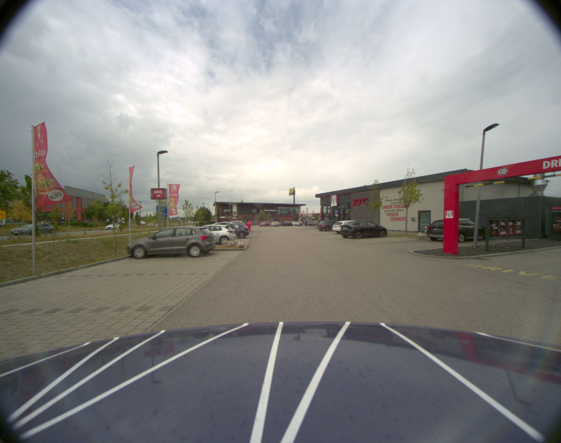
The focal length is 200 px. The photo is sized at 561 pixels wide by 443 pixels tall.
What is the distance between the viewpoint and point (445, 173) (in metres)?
18.3

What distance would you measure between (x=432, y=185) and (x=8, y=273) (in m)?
31.1

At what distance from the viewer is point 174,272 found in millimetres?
6958

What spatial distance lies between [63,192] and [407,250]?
18100 millimetres

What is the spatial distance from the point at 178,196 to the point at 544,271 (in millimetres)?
28364

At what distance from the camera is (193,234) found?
9057 mm

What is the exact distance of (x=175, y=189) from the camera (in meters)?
24.6

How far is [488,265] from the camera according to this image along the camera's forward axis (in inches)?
270

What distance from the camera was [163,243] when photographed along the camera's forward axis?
8791mm

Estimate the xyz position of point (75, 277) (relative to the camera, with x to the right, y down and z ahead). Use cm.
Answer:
(-669, 176, 640)

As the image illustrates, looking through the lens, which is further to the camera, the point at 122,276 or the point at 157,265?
the point at 157,265

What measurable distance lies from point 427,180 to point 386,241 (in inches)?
393

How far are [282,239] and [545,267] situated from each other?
46.6 feet

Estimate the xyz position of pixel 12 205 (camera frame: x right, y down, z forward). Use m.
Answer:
(-10.25, -0.68, 7.50)

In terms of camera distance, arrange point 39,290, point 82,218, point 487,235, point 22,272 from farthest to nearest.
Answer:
point 82,218, point 22,272, point 487,235, point 39,290

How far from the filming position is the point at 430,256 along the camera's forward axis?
8.23 meters

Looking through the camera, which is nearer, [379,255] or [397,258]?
[397,258]

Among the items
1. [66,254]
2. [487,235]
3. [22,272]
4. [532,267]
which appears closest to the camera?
[532,267]

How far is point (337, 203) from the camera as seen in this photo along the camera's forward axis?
111 feet

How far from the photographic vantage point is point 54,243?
14225 mm

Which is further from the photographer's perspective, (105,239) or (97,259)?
(105,239)

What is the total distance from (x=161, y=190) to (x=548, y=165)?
629 inches

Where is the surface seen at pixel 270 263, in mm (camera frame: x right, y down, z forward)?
(-470, 1623, 8123)
